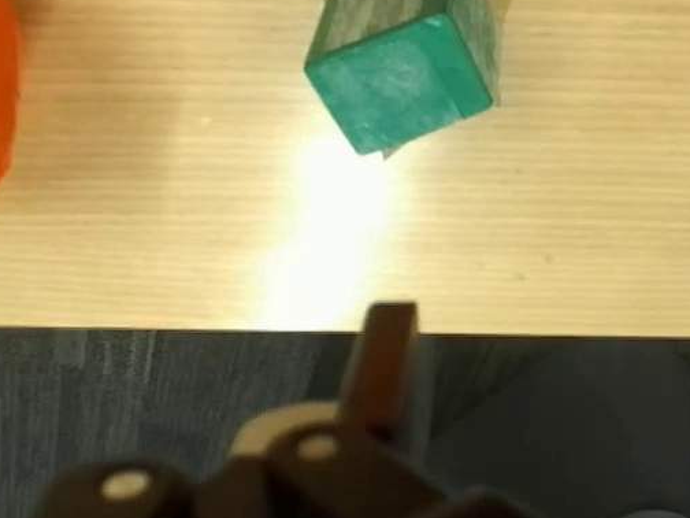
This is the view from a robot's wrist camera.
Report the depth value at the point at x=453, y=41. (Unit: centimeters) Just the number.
22.2

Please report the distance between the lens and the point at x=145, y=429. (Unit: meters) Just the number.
1.748

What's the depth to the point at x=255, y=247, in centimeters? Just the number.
32.5

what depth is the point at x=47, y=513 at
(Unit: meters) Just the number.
0.106

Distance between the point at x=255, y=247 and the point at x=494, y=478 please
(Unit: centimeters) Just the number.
112.2

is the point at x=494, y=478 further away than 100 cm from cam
yep

